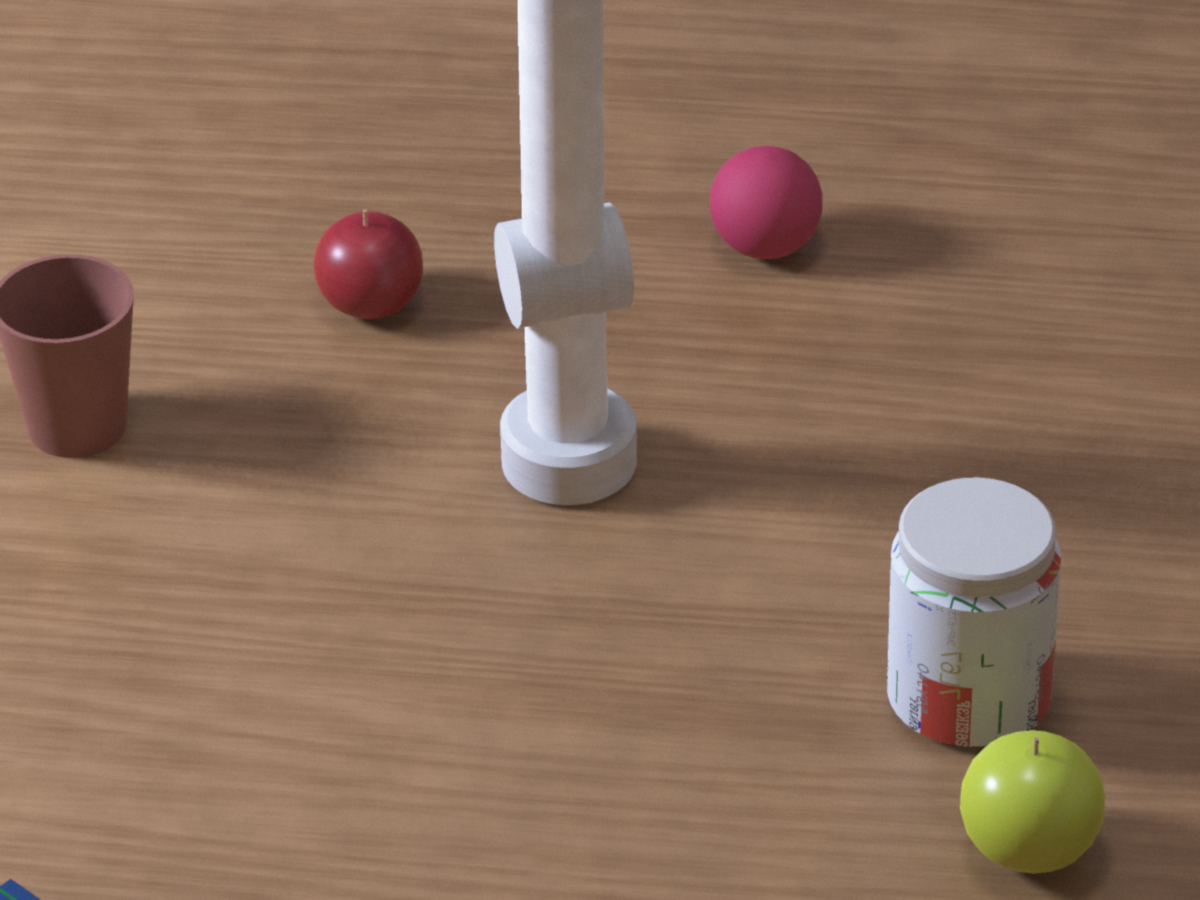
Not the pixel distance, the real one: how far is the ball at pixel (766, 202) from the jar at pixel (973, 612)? about 0.42 meters
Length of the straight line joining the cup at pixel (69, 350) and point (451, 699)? about 0.30 meters
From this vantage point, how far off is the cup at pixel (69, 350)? about 2.48 meters
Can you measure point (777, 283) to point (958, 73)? about 0.24 meters
